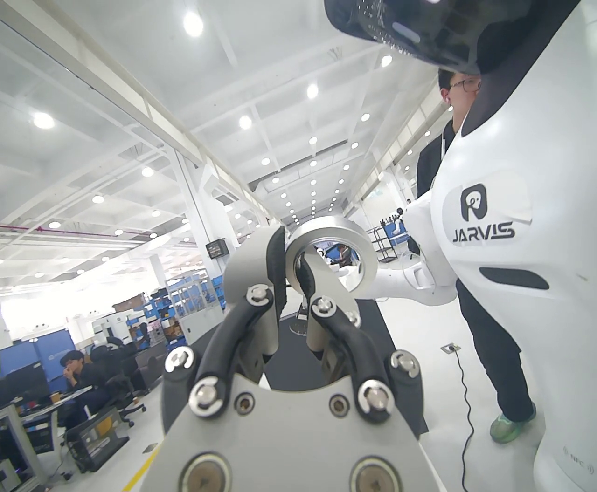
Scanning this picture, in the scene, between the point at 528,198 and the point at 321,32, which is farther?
the point at 321,32

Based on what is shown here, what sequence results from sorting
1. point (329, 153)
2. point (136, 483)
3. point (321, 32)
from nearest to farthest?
point (136, 483), point (321, 32), point (329, 153)

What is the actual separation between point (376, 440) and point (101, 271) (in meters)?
8.658

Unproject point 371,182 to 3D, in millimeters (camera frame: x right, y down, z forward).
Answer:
(2811, -2331, 7785)

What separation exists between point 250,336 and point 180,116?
16.395 ft

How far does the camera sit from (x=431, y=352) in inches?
75.85

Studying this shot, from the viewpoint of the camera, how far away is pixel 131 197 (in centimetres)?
518.9

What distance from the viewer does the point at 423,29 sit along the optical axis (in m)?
0.218

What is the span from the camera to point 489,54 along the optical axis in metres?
0.206

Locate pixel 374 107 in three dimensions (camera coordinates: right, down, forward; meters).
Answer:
(2.219, -3.768, 5.802)

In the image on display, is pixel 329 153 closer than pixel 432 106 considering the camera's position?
No

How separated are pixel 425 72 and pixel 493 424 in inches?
264.23

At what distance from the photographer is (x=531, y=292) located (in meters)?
0.179

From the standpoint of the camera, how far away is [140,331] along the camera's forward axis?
4310 millimetres

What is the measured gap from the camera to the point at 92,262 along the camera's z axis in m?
6.601

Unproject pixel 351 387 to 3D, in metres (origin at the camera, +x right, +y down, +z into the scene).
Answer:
(0.018, 0.040, 0.064)

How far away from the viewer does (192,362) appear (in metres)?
0.073

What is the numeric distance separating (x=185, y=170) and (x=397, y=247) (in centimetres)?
562.0

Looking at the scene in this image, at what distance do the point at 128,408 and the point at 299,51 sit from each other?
613.6 cm

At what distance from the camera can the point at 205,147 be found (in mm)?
4990

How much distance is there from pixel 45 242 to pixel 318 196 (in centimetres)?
780.2

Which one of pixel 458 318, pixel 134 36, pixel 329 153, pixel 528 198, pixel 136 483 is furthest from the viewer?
pixel 329 153

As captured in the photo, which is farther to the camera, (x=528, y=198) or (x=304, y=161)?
(x=304, y=161)
